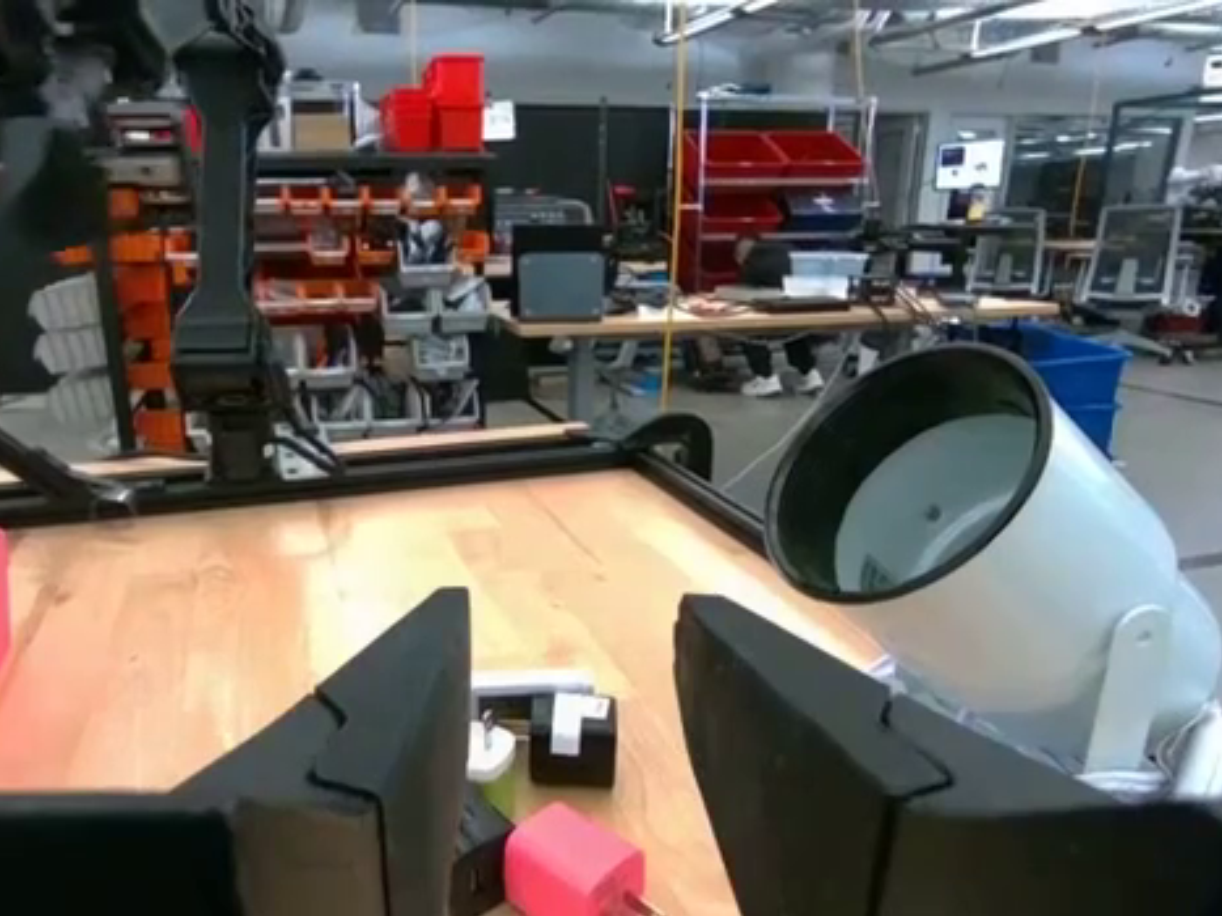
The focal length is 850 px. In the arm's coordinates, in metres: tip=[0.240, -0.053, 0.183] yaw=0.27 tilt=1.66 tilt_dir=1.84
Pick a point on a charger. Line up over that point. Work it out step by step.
Charger: at (574, 864)
Where the gripper would land: below the image
Gap right in the image ≈ 0.016 m
Gap up in the image ≈ 0.139 m
Image right, in the arm's axes = (cos(yaw), sin(yaw)) = (cos(0.27), sin(0.27)) = (0.964, 0.267)
Image up, in the arm's axes = (-sin(yaw), cos(yaw)) = (-0.267, 0.964)
Move = gap right · image right + gap up · image up = 0.016 · (0.964, 0.267) + 0.139 · (-0.267, 0.964) = (-0.022, 0.138) m
Goal = tip + move = (0.240, -0.053) + (-0.022, 0.138) = (0.218, 0.085) m
Distance to move = √((-0.022)² + 0.138²) = 0.140 m
Lined up to begin with (within 0.02 m)? 0.140 ≥ 0.02, so no
